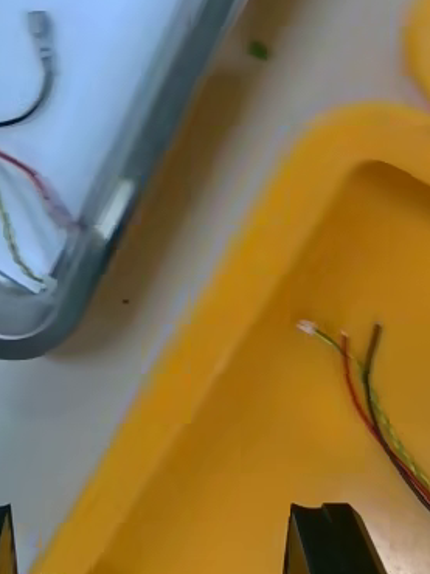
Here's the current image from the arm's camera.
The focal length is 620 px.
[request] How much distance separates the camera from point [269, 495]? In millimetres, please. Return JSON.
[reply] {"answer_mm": 271}
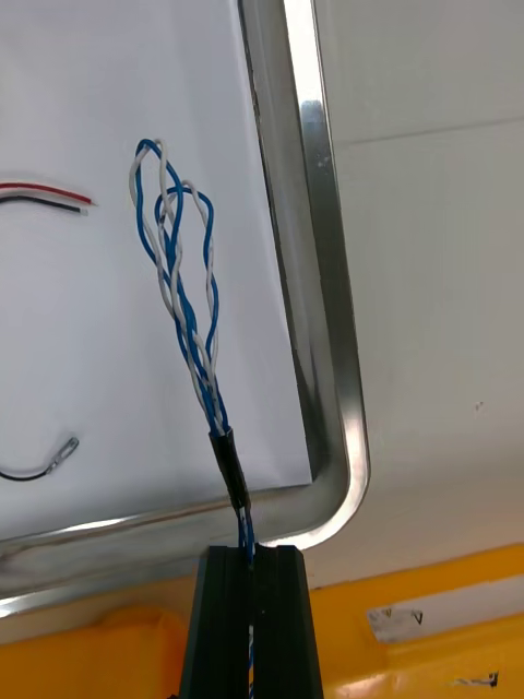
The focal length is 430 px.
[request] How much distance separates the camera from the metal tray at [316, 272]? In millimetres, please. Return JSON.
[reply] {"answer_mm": 174}
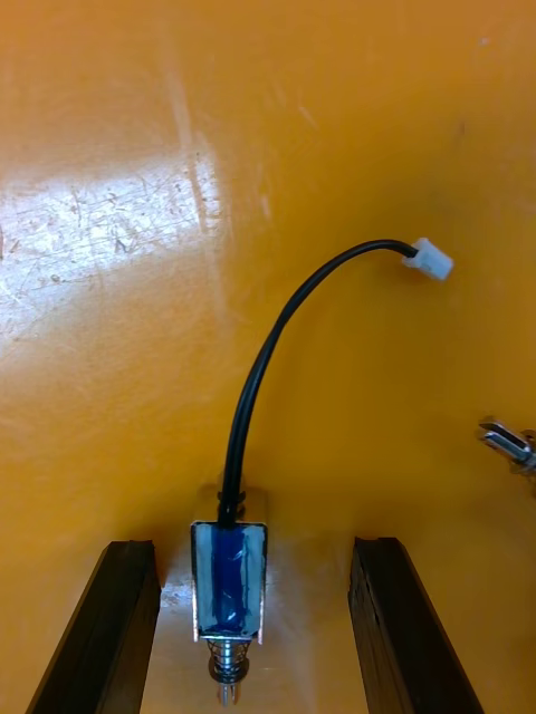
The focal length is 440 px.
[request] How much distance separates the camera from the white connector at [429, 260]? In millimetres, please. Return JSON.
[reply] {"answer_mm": 87}
